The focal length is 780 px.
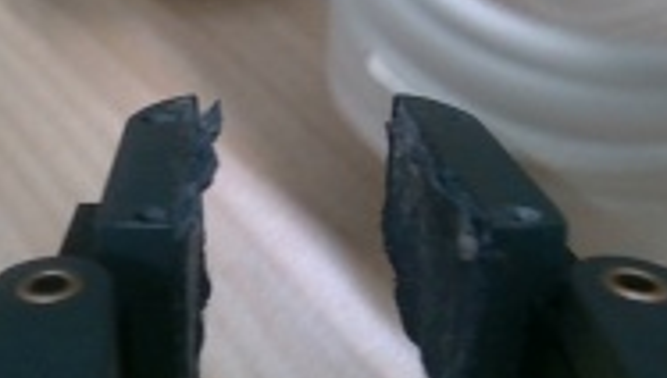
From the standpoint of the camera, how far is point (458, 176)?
0.082m

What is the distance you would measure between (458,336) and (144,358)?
3.2 cm

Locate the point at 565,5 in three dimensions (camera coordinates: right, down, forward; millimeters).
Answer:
(39, -31, 134)

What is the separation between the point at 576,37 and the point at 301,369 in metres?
0.082

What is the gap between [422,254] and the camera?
91 millimetres

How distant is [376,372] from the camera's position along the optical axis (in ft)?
0.495

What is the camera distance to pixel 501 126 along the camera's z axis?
0.110 metres

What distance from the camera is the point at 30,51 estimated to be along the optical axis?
18.8 centimetres

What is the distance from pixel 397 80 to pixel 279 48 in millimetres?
76

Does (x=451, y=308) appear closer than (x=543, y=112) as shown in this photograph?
Yes

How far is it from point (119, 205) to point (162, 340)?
0.57 inches

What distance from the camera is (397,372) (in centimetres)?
15.1

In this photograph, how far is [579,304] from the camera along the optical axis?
72 mm

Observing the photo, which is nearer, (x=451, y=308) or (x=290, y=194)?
(x=451, y=308)

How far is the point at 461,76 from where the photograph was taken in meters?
0.110

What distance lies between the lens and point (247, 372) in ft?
0.496

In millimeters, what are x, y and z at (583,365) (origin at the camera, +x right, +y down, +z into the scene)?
(21, 15, 71)

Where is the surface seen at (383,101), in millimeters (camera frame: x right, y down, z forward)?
(8, -14, 125)

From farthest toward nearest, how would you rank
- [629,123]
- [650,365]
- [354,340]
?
1. [354,340]
2. [629,123]
3. [650,365]

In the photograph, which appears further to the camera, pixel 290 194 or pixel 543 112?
pixel 290 194

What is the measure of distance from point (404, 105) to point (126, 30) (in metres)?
0.109

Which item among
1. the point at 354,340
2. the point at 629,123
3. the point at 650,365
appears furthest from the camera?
the point at 354,340
